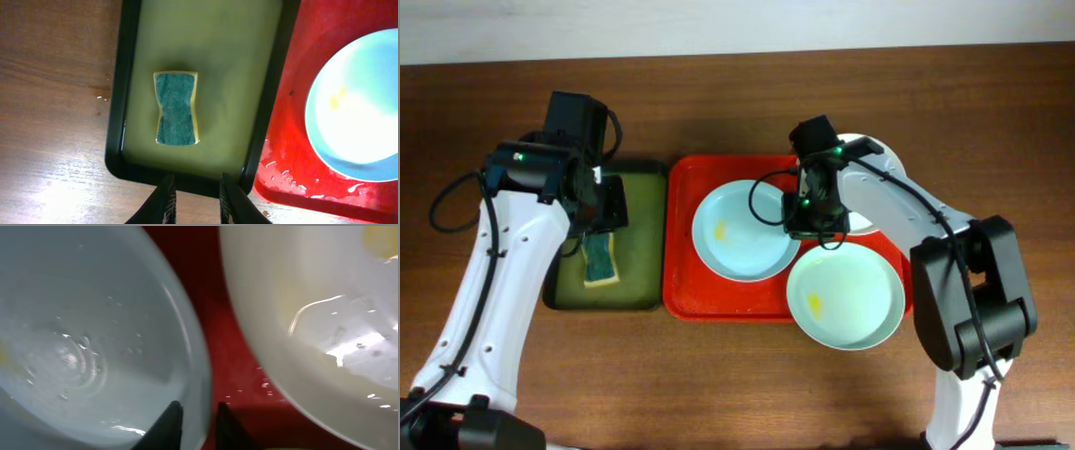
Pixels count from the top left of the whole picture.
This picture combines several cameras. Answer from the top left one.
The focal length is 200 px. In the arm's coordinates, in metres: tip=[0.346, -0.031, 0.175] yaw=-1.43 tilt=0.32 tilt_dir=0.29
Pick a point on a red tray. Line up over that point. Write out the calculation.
Red tray: at (292, 155)
Going straight down, the gripper lands at: (206, 118)
Error right in the image: about 0.120 m
Error up in the image: about -0.049 m
Image right, in the arm's axes = (cos(yaw), sin(yaw)) = (cos(-1.43), sin(-1.43)) = (0.140, -0.990)
Image up, in the arm's axes = (-sin(yaw), cos(yaw)) = (0.990, 0.140)
Move = error right * image right + error up * image up = 0.120 * (0.140, -0.990) + (-0.049) * (0.990, 0.140) = (-0.032, -0.126) m
New position = tip + move = (0.346, -0.031) + (-0.032, -0.126) = (0.314, -0.157) m
Length of the move = sqrt((-0.032)^2 + (-0.126)^2) = 0.130 m
Lined up to begin with (within 0.02 m)? 0.130 >= 0.02, so no
